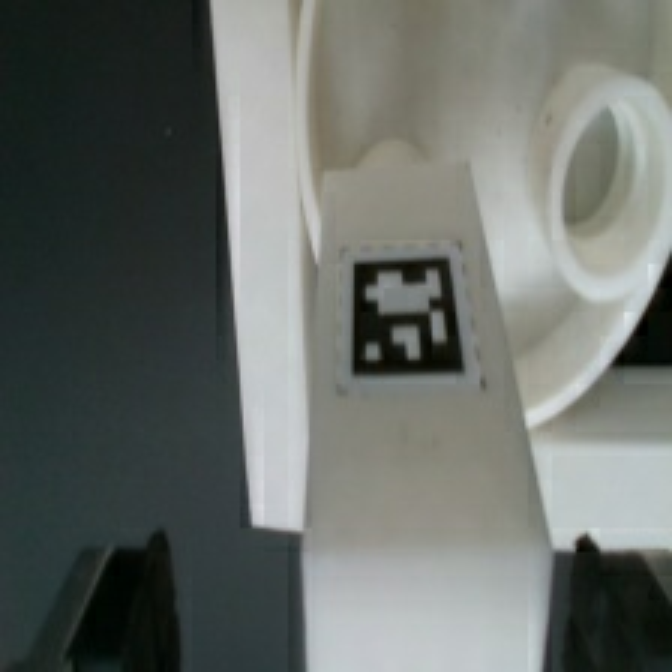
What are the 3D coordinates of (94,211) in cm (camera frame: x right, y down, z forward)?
(-8.6, -2.4, 16.7)

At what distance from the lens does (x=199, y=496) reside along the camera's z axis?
18.8 cm

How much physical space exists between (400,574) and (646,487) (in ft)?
0.340

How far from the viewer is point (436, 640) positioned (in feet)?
0.240

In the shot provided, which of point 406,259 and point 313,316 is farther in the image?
point 313,316

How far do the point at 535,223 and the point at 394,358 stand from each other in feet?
0.250

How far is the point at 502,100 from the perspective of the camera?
139 millimetres

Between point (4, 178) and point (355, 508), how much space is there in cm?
16.0

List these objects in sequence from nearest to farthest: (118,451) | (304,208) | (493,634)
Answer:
(493,634) → (304,208) → (118,451)

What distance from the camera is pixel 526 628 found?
7.1cm

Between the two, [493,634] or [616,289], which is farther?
[616,289]

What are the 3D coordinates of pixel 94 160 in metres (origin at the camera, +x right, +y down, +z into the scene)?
(-0.085, -0.033, 0.163)

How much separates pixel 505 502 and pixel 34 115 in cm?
16.7

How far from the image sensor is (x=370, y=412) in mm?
84

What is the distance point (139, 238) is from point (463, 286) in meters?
0.119

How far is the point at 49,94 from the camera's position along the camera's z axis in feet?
0.525

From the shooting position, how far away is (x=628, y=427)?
0.141 metres

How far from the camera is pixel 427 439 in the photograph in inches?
3.16

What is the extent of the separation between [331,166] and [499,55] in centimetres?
5.2

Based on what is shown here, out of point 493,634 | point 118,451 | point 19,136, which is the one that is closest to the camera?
point 493,634

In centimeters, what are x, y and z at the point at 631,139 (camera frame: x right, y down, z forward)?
(8.0, -3.0, 13.2)

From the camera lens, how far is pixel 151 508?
0.626ft
